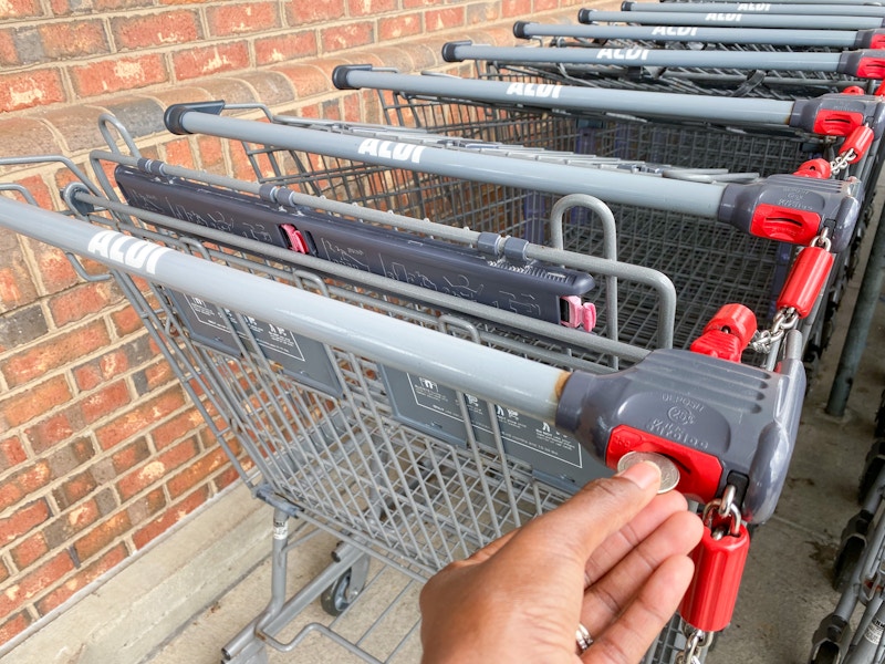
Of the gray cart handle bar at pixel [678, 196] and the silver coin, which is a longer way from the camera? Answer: The gray cart handle bar is farther.
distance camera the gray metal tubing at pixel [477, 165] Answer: It's about 23.5 in away.
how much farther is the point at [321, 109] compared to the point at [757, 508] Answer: Something like 19.6 in.
